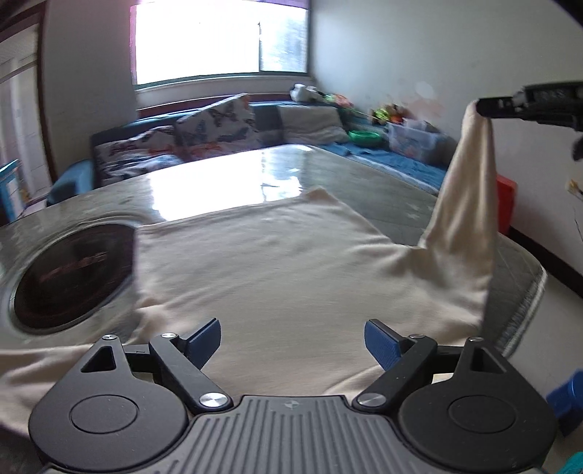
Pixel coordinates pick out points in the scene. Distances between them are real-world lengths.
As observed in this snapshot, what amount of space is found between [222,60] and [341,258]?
2.87 meters

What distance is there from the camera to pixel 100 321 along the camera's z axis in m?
0.20

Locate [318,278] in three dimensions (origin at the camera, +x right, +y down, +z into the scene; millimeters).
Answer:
(23, 19, 249)

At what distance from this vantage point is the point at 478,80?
123.8 cm

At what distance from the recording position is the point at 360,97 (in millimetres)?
2239

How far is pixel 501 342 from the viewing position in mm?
177

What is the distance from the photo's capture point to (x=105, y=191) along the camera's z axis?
1.502 feet

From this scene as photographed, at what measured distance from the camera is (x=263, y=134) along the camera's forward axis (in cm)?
200.6

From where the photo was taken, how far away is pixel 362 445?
4.5 centimetres

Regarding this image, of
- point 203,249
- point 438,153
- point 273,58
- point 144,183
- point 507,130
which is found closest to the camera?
point 203,249

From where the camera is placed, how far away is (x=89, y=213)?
0.38m

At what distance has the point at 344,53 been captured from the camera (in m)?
2.14

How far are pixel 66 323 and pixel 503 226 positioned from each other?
1869 millimetres

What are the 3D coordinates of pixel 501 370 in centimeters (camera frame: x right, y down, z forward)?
(6.8, 3.7, 6.3)

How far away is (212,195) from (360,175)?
0.932 feet

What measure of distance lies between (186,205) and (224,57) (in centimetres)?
270.1

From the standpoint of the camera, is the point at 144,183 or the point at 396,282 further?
the point at 144,183

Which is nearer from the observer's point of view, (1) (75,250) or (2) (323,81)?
(1) (75,250)

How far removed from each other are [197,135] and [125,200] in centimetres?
151.8

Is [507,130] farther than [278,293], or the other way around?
[507,130]

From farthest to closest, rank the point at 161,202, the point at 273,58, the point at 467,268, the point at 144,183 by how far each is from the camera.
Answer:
the point at 273,58
the point at 144,183
the point at 161,202
the point at 467,268

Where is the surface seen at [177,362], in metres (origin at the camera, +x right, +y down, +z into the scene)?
(-0.040, 0.036, 0.083)

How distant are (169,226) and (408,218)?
12.91 inches
